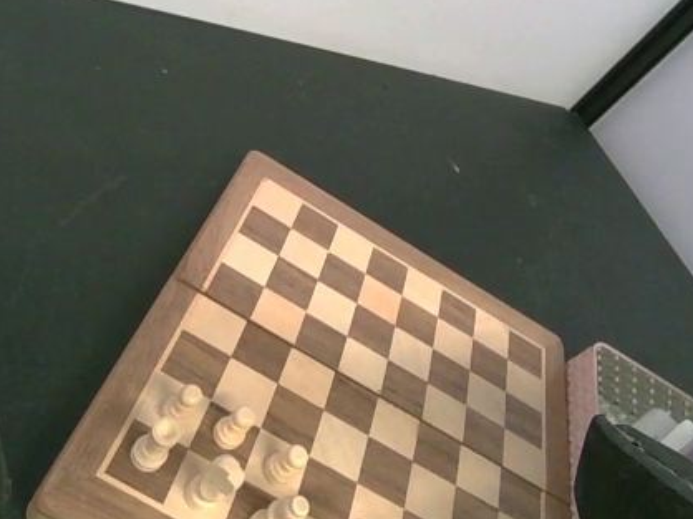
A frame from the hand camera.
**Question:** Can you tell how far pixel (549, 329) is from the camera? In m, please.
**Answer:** 0.571

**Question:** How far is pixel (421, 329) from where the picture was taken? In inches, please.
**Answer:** 17.8

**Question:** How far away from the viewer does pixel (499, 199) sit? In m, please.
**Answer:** 0.661

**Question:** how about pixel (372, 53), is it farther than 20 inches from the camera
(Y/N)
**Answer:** Y.

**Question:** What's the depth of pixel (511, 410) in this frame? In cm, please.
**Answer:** 44.9

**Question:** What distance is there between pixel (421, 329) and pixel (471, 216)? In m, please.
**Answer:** 0.198

